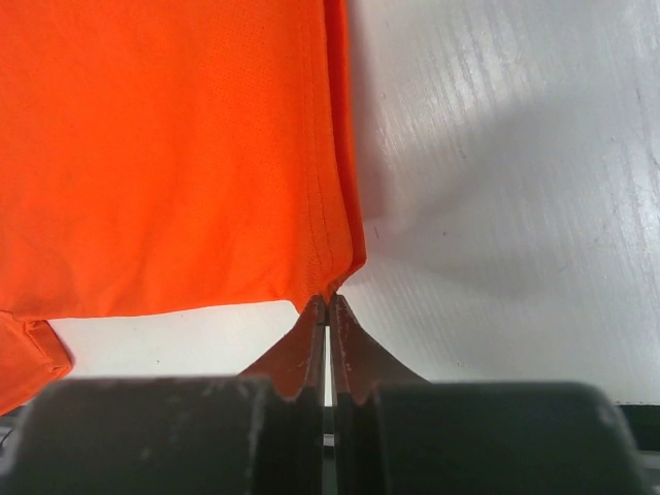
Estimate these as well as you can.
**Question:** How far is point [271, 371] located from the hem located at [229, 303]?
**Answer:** 15.2 centimeters

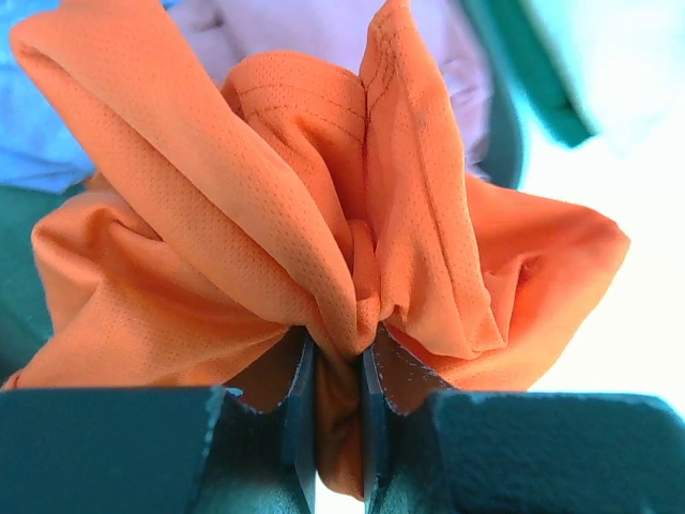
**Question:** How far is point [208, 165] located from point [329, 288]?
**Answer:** 4.3 centimeters

